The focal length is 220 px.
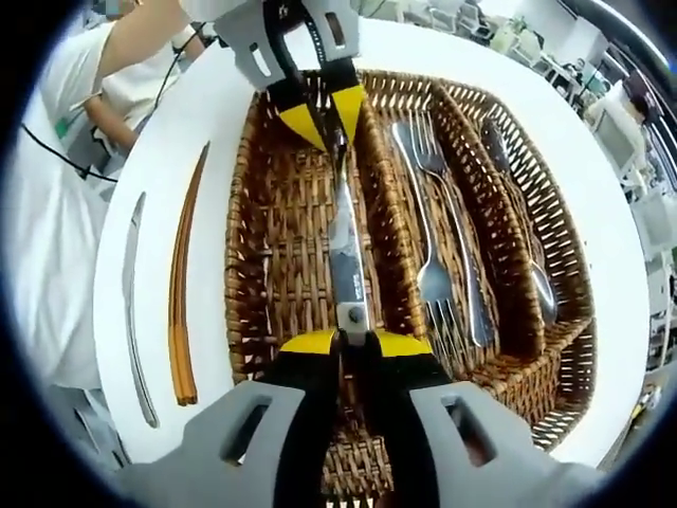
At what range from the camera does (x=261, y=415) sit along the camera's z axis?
0.157 feet

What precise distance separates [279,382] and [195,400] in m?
0.12

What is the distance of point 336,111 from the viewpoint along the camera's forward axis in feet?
0.45

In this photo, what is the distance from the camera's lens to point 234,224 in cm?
10.5

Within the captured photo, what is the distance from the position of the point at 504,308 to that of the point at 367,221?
4.75 inches

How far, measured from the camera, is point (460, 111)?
15.1cm

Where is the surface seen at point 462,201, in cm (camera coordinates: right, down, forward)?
(9.1, -3.0, 16.4)

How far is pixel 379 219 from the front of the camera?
5.52 inches

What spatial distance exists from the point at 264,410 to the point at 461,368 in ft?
0.44

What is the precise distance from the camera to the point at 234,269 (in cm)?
9.8

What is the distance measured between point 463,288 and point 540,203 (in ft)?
0.40

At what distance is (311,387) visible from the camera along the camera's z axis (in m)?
0.06

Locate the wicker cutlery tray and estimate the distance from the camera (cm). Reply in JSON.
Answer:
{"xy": [277, 201], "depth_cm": 15.5}

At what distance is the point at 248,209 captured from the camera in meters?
0.13

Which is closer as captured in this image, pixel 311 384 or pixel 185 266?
pixel 311 384

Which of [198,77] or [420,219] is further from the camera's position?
[198,77]

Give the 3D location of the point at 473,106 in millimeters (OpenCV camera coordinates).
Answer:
(133, -143, 185)

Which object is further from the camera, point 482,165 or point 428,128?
point 428,128
